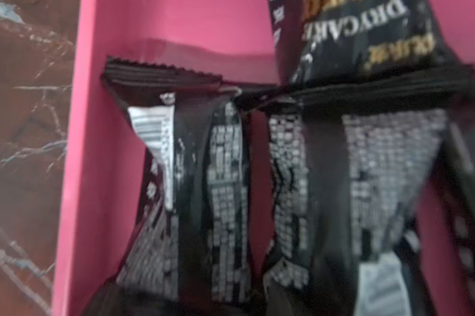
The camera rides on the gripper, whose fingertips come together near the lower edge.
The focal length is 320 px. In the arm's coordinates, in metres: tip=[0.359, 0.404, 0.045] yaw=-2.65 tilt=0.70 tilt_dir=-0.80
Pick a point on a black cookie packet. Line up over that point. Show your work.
Black cookie packet: at (351, 16)
Where the gripper would land: (193, 301)
Gap right in the picture ≈ 0.047 m
Gap up in the picture ≈ 0.073 m
Picture right, in the arm's axes = (cos(yaw), sin(yaw)) = (cos(-2.65), sin(-2.65)) = (-0.882, -0.472)
Picture up, in the arm's axes = (-sin(yaw), cos(yaw)) = (0.472, -0.882)
Move = gap right × picture right + gap up × picture up = 0.047 × (-0.882, -0.472) + 0.073 × (0.472, -0.882) = (-0.007, -0.087) m
New position = tip + move = (0.359, 0.404) + (-0.007, -0.087) = (0.352, 0.317) m
Length of the move = √((-0.007)² + (-0.087)²) = 0.087 m
Lined up before moving (within 0.02 m)? 0.087 ≥ 0.02, so no
